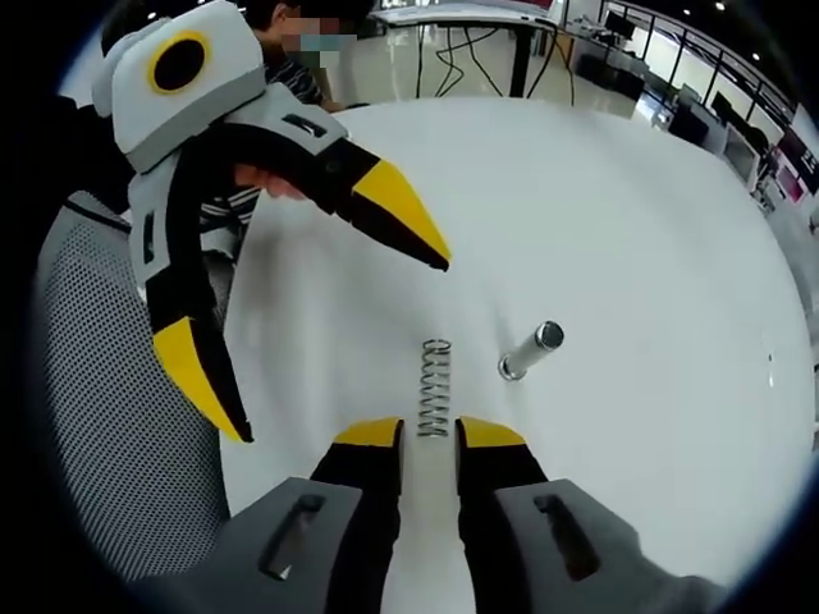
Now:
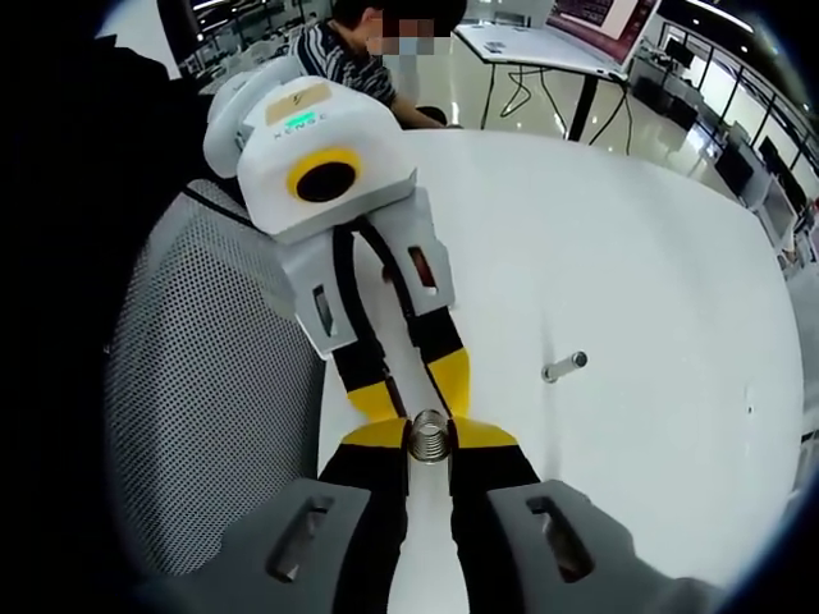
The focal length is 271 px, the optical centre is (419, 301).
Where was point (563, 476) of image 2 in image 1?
hidden
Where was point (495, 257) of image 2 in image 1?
hidden
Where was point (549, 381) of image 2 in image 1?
[511, 378]
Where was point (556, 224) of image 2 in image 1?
[493, 174]
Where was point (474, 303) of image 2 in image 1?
[385, 284]
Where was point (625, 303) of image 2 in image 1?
[603, 254]
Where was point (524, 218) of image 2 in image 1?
[449, 172]
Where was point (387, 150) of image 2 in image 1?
moved
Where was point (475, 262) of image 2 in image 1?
hidden
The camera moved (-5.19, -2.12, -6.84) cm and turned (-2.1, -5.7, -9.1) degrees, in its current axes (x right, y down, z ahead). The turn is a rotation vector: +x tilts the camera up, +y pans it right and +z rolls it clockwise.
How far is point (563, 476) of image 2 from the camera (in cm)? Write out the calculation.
Same point in image 1: hidden, so can't triangulate
Estimated depth ~ 16.9 cm
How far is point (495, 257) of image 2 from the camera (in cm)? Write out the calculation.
Same point in image 1: hidden, so can't triangulate
Estimated depth ~ 26.4 cm
